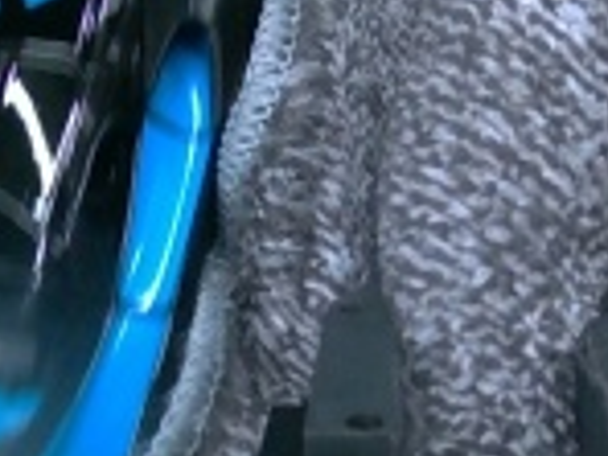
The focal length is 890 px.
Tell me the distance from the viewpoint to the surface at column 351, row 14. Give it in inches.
4.1
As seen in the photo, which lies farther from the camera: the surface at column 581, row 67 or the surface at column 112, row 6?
surface at column 112, row 6
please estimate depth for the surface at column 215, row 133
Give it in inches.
4.1
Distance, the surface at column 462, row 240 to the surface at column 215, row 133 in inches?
1.3
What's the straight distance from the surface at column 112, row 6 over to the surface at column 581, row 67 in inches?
2.4
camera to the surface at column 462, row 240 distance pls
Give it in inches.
3.4
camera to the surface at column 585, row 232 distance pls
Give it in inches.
3.4
